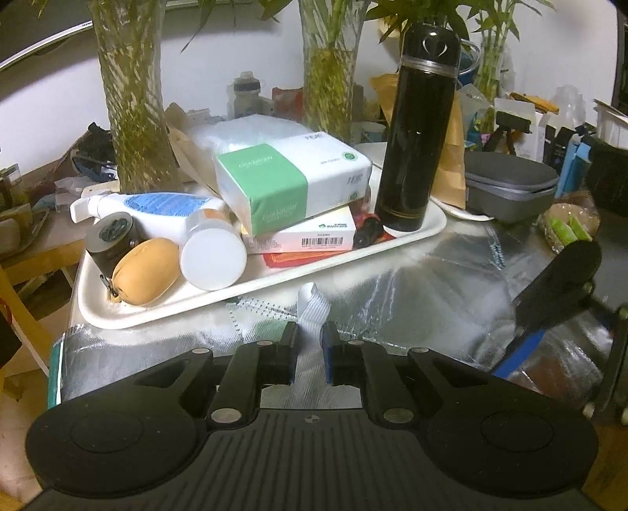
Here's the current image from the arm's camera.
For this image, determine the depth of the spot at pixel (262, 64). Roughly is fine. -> 71 cm
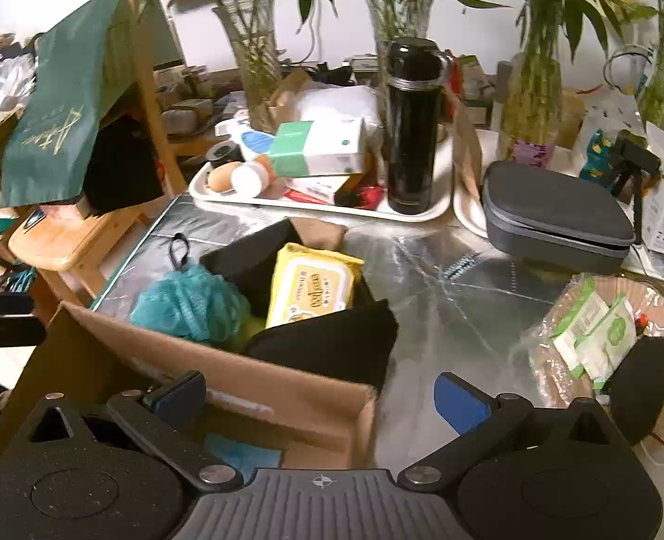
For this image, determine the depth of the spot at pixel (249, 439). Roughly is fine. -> 30 cm
